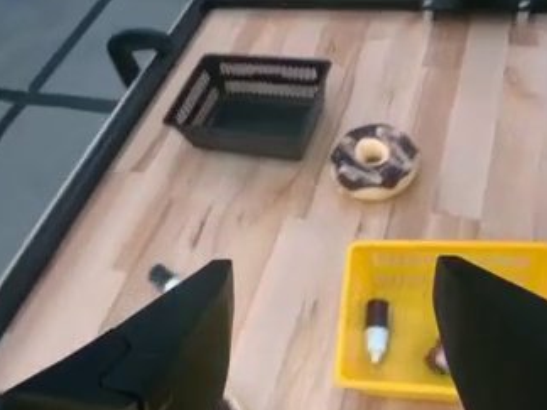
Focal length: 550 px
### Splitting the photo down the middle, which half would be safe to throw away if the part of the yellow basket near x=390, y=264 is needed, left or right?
left

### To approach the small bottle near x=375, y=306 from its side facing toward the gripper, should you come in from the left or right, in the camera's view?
left

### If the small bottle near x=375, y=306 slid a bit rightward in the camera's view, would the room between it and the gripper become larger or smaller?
larger

